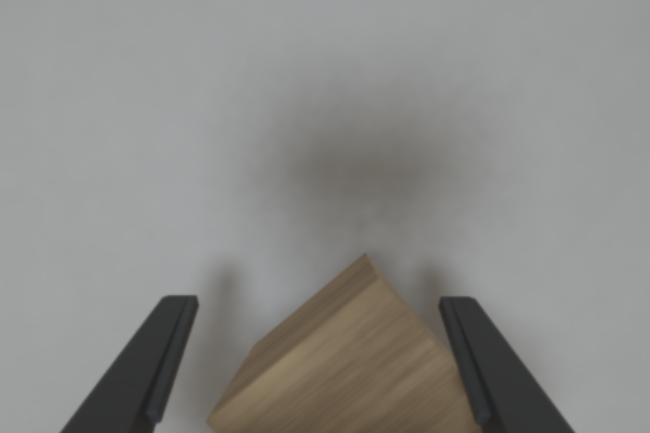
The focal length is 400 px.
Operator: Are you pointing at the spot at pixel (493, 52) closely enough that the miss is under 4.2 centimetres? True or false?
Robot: False
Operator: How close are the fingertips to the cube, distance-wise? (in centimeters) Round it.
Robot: 3
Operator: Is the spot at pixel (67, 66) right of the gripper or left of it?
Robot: left
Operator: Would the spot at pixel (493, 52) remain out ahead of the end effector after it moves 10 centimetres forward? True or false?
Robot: False
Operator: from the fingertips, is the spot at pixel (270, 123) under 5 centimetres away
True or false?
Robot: False
